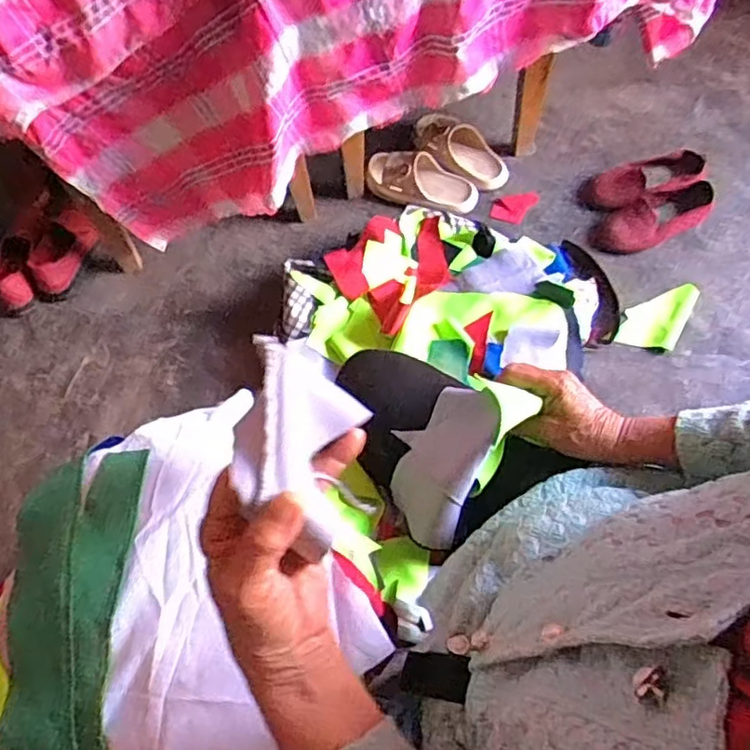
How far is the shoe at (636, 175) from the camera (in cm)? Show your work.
Edge pixels: (577, 199), (705, 160)
True size across the view ≈ 25.5 cm
Apparent size = sqrt((705 - 577)^2 + (199 - 160)^2) = 134 px
Focal length ≈ 640 px
Depth = focal length * true size / apparent size = 640 * 25.5 / 134 = 121.8 cm
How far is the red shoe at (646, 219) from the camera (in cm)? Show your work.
Edge pixels: (592, 247), (714, 190)
True size across the view ≈ 24.6 cm
Apparent size = sqrt((714 - 592)^2 + (247 - 190)^2) = 135 px
Depth = focal length * true size / apparent size = 640 * 24.6 / 135 = 116.6 cm
